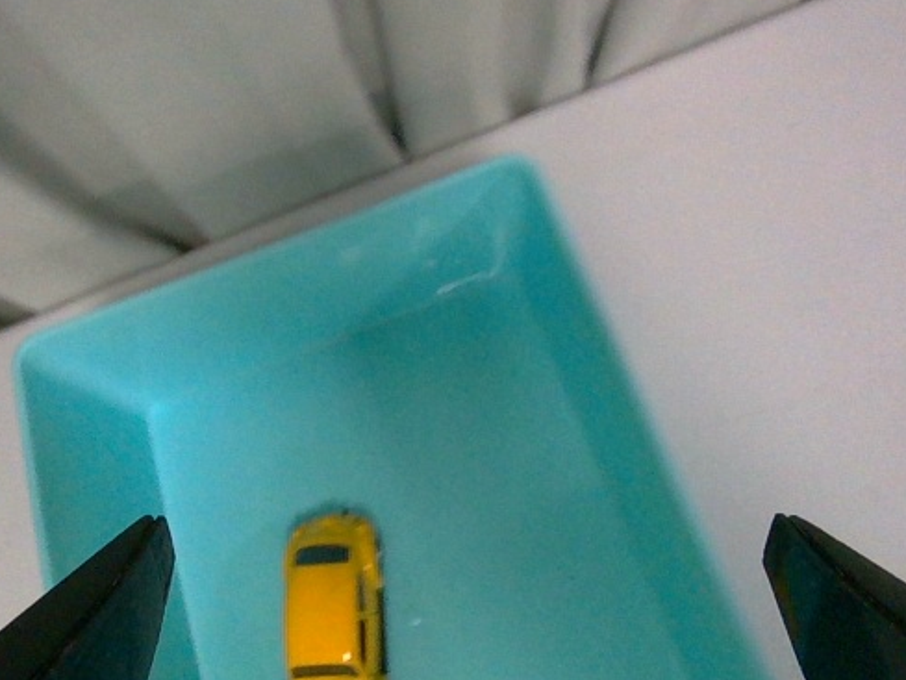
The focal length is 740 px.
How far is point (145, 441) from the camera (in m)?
0.395
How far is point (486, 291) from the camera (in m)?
0.394
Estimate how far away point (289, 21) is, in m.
0.269
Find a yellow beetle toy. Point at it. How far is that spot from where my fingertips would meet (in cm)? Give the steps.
Where the fingertips would meet: pixel (455, 522), depth ≈ 10.2 cm
Yellow beetle toy: pixel (338, 658), depth ≈ 31.5 cm
Forward = object depth - fingertip depth = 31.5 - 10.2 = 21.3 cm
Right of the fingertips ≈ -3.1 cm
Down from the fingertips ≈ 10.4 cm
Total distance = √(forward² + right² + down²) = √(21.3² + (-3.1)² + 10.4²) = 23.9 cm
